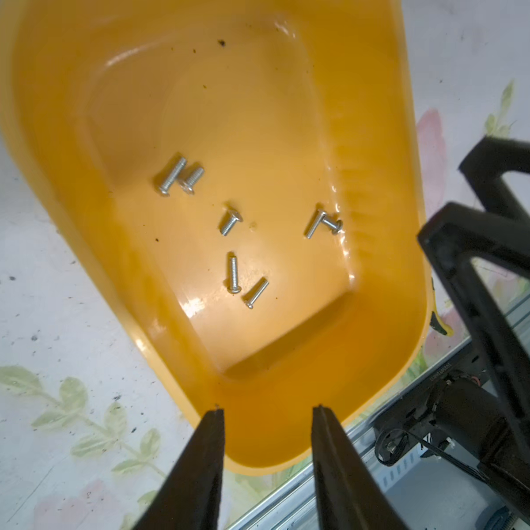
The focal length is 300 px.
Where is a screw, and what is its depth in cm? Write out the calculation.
Pixel: (181, 162)
Edge pixels: (161, 194), (182, 157)
Size in pixels = √((182 − 161)² + (194 − 157)²) = 43 px
Actual size ≈ 2.3 cm
Distance = focal length × actual size / size in pixels = 300 × 2.3 / 43 = 16.0 cm
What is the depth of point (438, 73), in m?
0.240
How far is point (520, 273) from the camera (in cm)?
8.2
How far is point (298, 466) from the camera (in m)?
0.291
